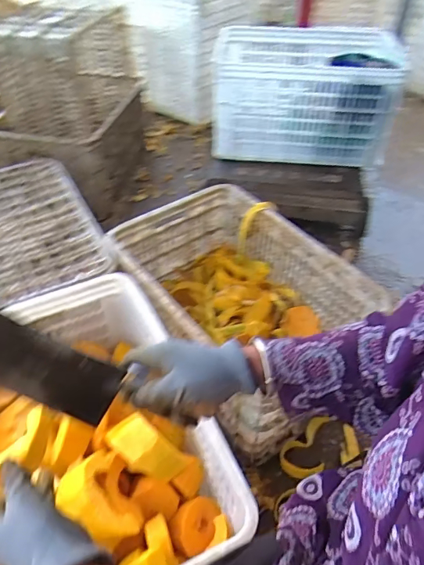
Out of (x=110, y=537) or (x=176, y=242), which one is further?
(x=176, y=242)

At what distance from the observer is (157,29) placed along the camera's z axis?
165.5 centimetres

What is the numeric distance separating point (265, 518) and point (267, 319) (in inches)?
15.70

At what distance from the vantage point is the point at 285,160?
1.387 meters

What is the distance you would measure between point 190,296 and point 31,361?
68.5cm

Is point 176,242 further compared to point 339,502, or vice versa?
point 176,242

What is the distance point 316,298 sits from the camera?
1019mm

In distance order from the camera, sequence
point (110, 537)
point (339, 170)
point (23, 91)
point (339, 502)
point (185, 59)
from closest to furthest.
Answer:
point (339, 502) < point (110, 537) < point (23, 91) < point (339, 170) < point (185, 59)

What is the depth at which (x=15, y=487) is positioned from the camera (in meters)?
0.388

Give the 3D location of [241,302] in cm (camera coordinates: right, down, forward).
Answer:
(6.7, 4.6, 102.9)

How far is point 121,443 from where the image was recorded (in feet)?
2.223

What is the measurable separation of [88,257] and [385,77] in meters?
0.967

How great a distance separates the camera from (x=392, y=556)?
0.255 meters

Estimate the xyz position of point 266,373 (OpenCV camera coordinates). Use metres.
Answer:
(0.054, 0.091, 0.446)

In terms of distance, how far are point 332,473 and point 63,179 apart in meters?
0.914

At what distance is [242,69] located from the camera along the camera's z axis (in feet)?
4.224

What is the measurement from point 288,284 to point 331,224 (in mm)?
384

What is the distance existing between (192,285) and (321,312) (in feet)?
1.050

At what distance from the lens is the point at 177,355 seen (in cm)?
43.8

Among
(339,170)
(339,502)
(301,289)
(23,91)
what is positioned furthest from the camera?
(339,170)

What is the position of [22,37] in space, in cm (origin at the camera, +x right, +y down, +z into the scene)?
(-49.6, -64.1, 117.3)

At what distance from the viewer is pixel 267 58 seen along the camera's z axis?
4.668 ft

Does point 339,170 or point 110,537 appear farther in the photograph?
point 339,170
